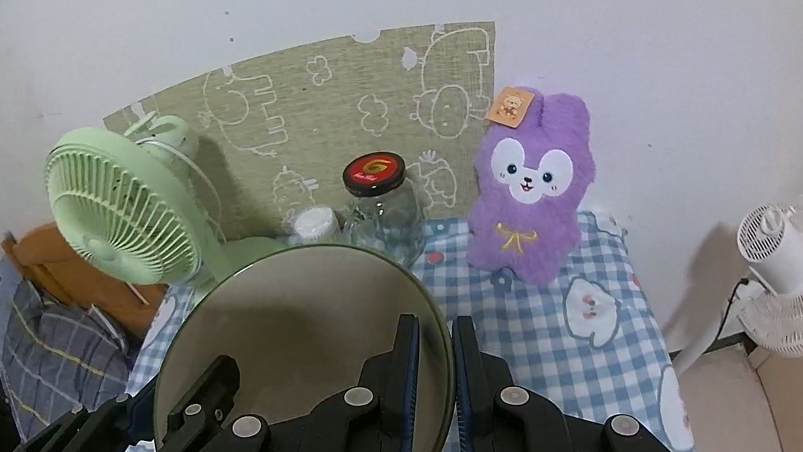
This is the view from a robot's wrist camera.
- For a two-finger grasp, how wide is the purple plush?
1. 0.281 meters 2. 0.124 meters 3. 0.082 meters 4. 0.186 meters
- 2. 0.124 meters
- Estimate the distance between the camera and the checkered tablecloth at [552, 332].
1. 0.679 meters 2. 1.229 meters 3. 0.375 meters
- 3. 0.375 meters
